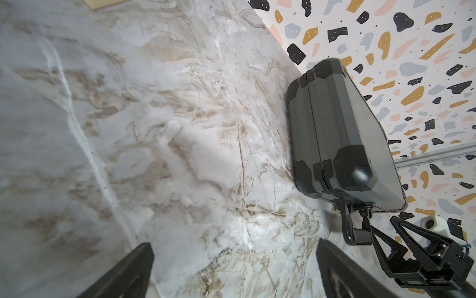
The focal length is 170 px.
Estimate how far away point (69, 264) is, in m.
0.095
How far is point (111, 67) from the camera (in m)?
0.139
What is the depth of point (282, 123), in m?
0.306
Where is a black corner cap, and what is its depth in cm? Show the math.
Position in the image: (356, 178)
Edges: (343, 147), (361, 191)
Span in pixels = √((361 - 343)² + (191 - 147)²) = 48 px
Physical span ≈ 5.8 cm
Distance from the camera = focal length × physical span / span in pixels = 170 × 5.8 / 48 = 20.5 cm
